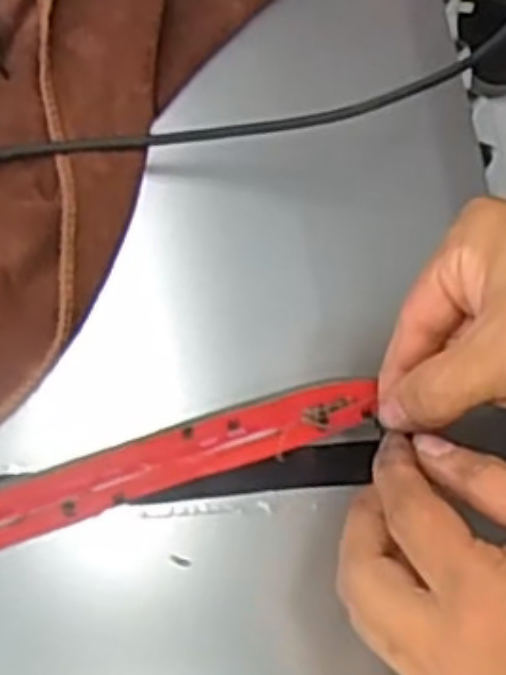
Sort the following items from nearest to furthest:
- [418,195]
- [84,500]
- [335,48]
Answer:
[84,500] < [335,48] < [418,195]

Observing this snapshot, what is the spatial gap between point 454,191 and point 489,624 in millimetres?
309

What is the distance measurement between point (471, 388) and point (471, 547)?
0.193ft

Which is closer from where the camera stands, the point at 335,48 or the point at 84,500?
the point at 84,500

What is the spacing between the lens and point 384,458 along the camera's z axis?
416 millimetres

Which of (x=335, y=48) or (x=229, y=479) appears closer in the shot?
(x=229, y=479)

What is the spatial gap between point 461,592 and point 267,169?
301 millimetres

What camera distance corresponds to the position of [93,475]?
0.423 m

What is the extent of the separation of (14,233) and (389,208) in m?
0.245

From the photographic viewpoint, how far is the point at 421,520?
385 mm

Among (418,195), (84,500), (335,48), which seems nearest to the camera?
(84,500)

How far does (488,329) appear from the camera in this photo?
39.1cm

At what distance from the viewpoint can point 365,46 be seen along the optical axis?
1.825 ft

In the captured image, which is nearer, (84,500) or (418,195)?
(84,500)

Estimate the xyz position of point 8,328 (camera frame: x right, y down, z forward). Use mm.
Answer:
(-99, -4, 437)

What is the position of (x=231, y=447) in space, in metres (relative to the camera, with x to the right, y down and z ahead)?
(-0.009, 0.044, 0.439)

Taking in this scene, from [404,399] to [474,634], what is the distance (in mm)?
96

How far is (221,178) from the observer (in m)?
0.601

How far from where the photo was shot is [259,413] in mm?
441

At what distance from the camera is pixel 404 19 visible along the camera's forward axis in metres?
0.567

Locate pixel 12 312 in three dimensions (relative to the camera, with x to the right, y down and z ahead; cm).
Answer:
(-9.9, -1.0, 44.0)

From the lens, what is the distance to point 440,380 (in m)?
0.403

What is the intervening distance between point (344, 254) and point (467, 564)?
294 millimetres
